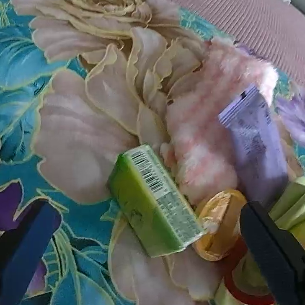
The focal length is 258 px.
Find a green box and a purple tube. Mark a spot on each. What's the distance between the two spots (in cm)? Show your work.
Green box: at (155, 203), depth: about 13.6 cm
Purple tube: at (255, 143), depth: about 17.6 cm
Difference in the image plane: about 8.0 cm
Depth difference = 17.6 - 13.6 = 4.0 cm
Total distance = sqrt(difference in the image plane^2 + depth difference^2) = sqrt(8.0^2 + 4.0^2) = 8.9 cm
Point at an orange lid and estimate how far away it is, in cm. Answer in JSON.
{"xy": [220, 223], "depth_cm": 16.0}
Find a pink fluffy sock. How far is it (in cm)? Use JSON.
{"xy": [205, 114], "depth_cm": 20.9}
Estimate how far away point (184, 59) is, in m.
0.275
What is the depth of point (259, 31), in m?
0.411
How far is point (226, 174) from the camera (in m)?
0.188
